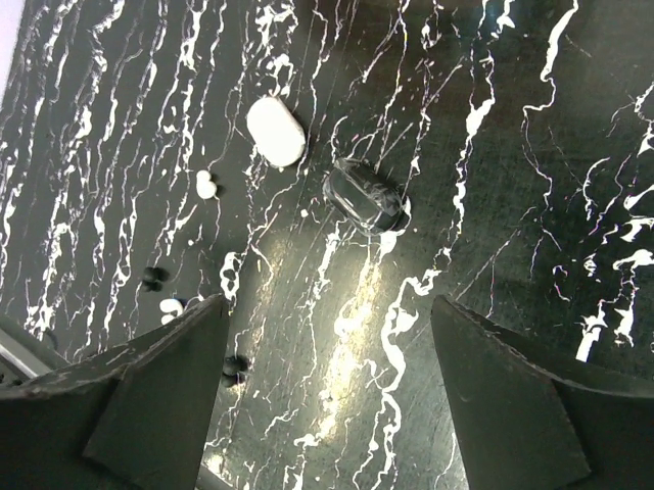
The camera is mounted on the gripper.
Question: Looking at this photo, what's the depth of pixel 238,92, in inches? No need to be exact. Just the number.
Answer: 15

Question: Please determine whether pixel 296,87 is closer to the camera than pixel 550,369. Answer yes or no.
Answer: no

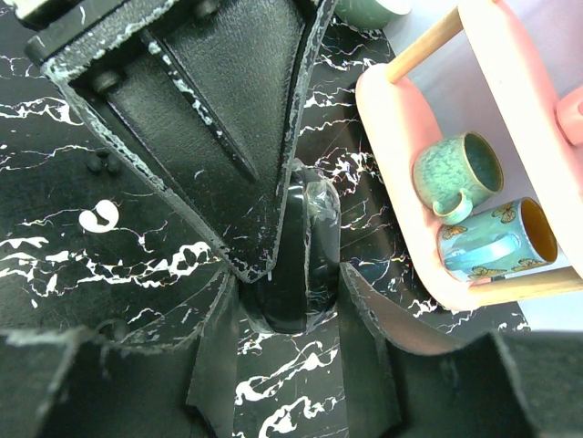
Question: Looking at this photo, what's the depth of pixel 376,359, in inches? No need to be exact. Just the number.
Answer: 3

Question: Please determine whether pixel 400,93 is closer to the camera than pixel 119,271. Answer yes or no.
Answer: no

